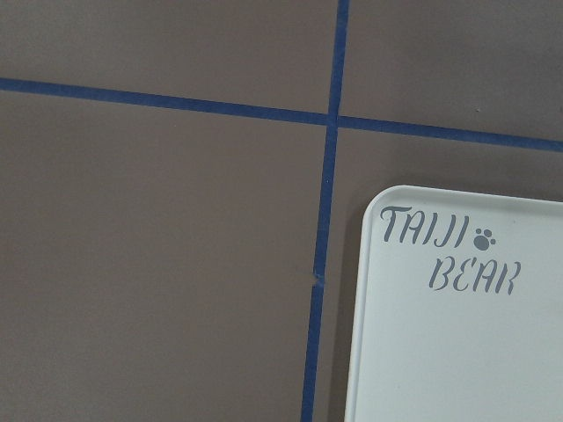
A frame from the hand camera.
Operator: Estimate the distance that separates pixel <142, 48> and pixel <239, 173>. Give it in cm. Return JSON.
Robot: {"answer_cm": 13.0}
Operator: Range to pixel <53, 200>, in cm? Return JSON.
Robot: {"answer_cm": 33.2}
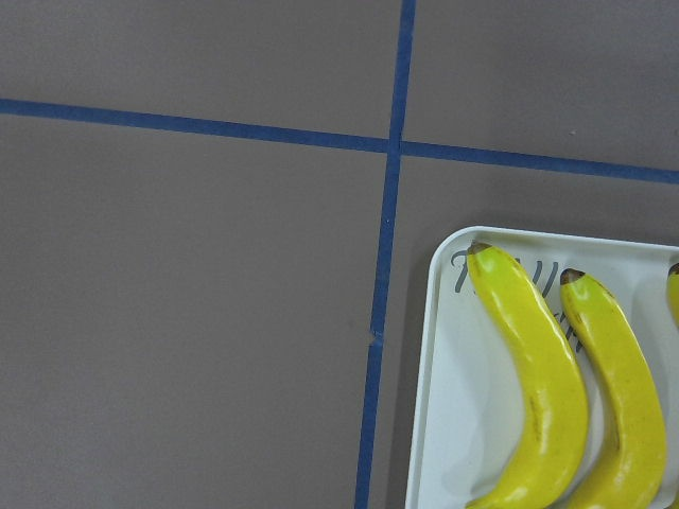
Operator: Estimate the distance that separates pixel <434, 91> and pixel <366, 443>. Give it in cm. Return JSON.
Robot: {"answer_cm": 25.6}
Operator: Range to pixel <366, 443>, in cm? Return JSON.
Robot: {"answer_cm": 35.4}
